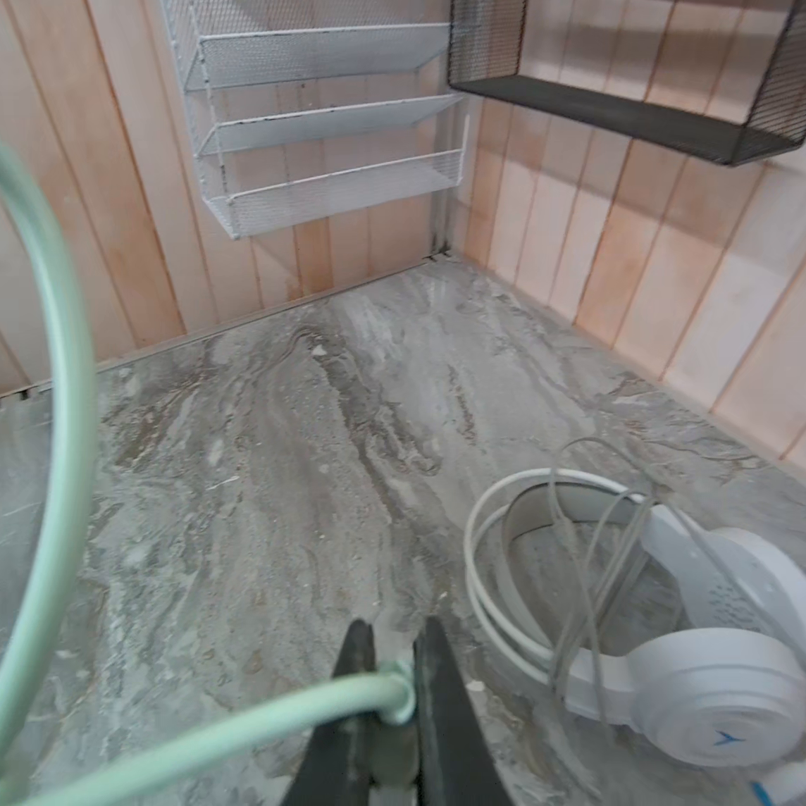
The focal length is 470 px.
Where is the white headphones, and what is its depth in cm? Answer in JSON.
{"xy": [714, 687], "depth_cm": 24.7}
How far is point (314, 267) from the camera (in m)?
0.762
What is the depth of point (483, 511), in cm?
42.6
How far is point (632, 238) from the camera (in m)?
0.571
